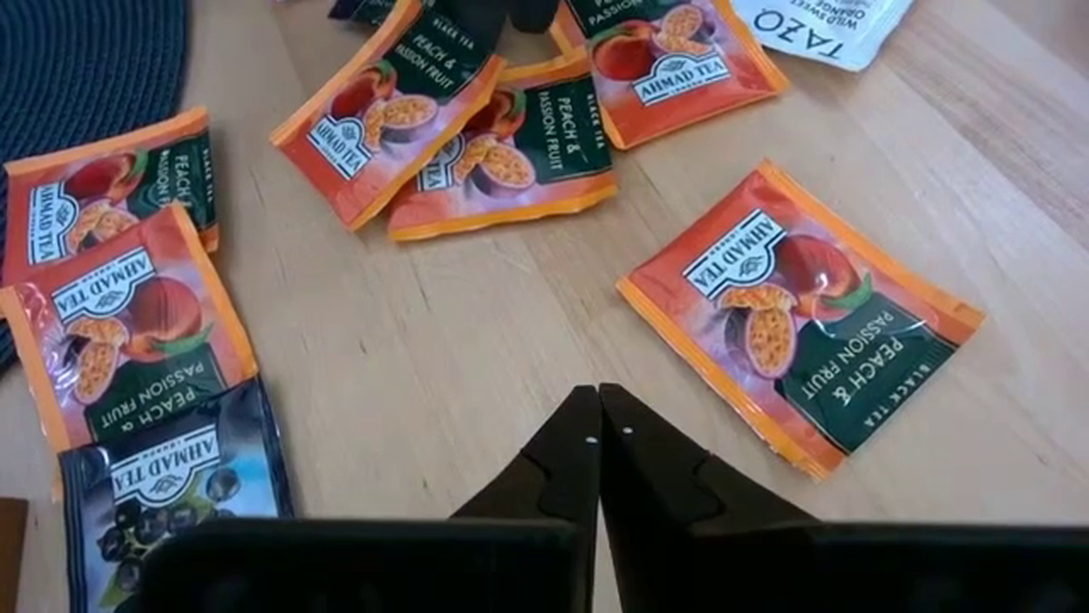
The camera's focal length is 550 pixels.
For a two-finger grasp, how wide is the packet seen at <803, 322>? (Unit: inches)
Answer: ~2.9 inches
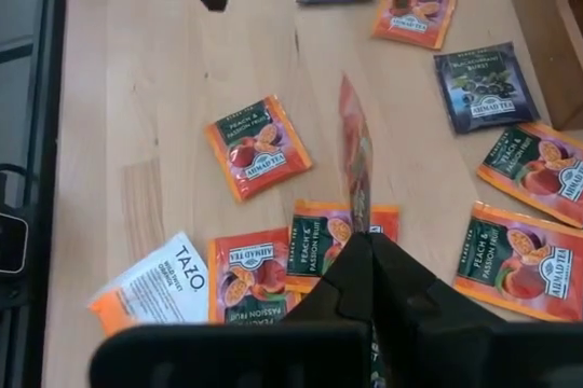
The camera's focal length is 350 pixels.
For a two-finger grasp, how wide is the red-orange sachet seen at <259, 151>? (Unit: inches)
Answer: ~2.5 inches
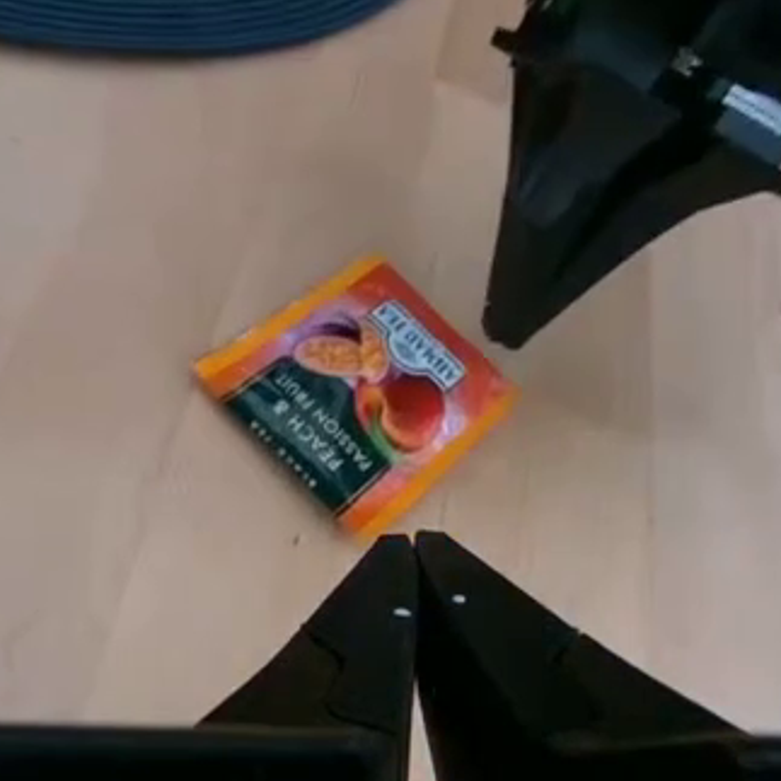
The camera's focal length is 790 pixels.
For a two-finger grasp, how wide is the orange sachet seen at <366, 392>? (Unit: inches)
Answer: ~2.5 inches
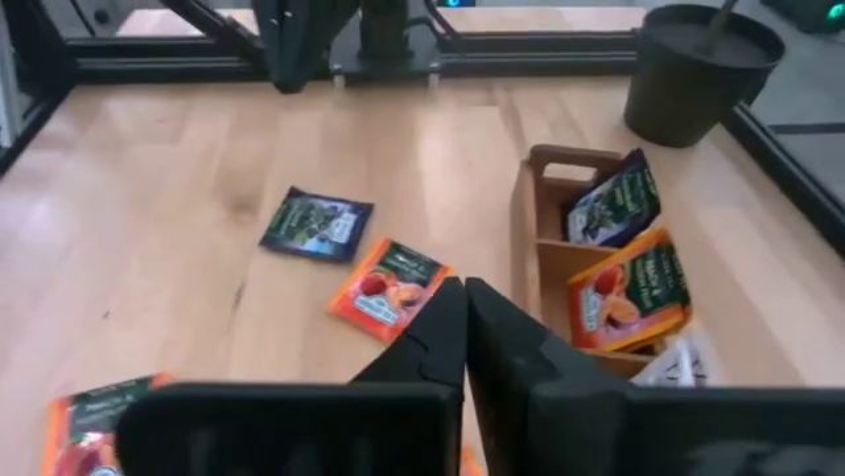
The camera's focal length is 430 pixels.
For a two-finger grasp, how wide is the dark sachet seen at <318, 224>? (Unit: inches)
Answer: ~2.9 inches
